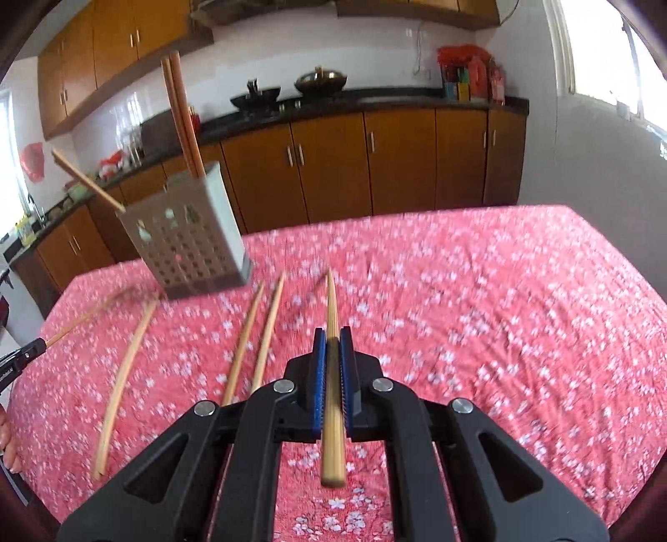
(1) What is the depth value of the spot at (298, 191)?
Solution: Looks like 52.6 in.
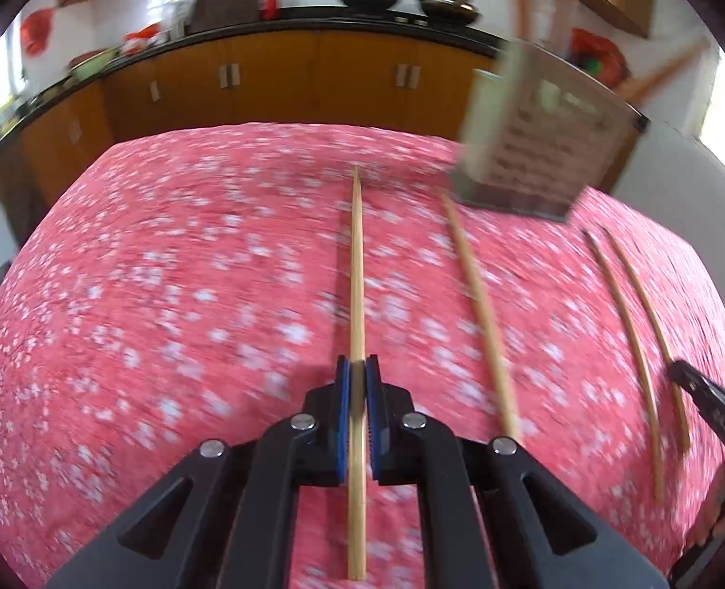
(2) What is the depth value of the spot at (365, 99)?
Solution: Looks like 40.9 in.
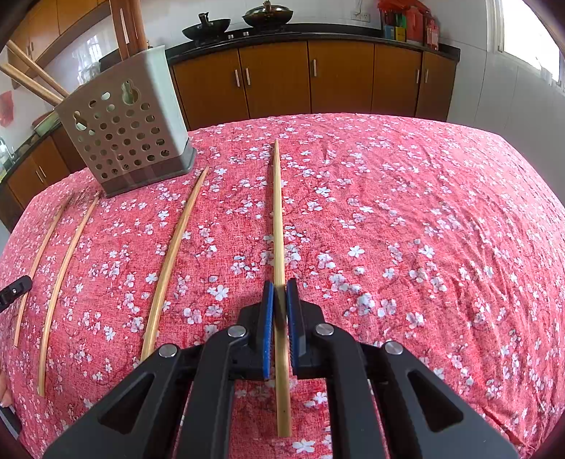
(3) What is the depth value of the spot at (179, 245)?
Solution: Looks like 6.1 in.
